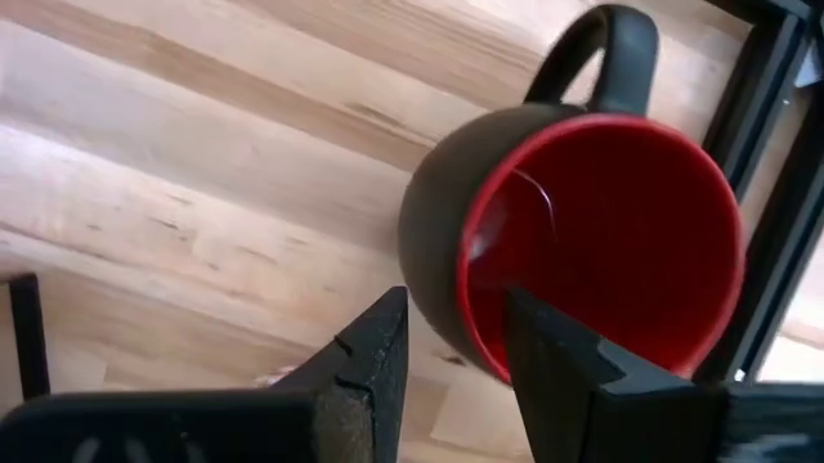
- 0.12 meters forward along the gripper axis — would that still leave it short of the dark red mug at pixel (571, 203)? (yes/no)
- No
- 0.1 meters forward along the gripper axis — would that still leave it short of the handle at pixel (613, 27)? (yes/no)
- No
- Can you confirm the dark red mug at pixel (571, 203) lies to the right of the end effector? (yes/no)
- Yes
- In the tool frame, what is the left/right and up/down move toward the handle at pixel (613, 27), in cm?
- Right by 4.8 centimeters, up by 7.0 centimeters
